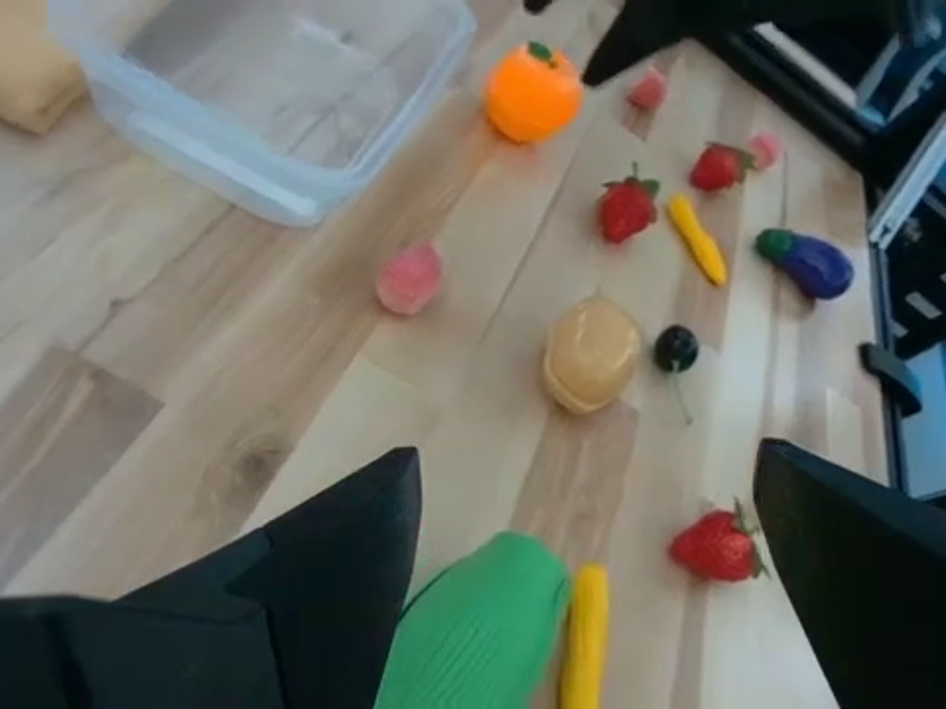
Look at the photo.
In the wrist cam view, is the strawberry near <627, 203> up or down from where the gripper points, and by how much? Reply in plain English. I'd say 1.5 cm up.
lateral offset of the strawberry near <627, 203> from the gripper fingers? Reply in plain English. About 4.7 cm to the right, I think.
Do you know how far the fingertips are from the fruit near <535, 81>? Reply in plain English. My estimate: 30.1 cm.
Compute the distance along the gripper's forward axis from the finger tips to the strawberry near <627, 203>. Reply in plain English. That'd be 28.3 cm.
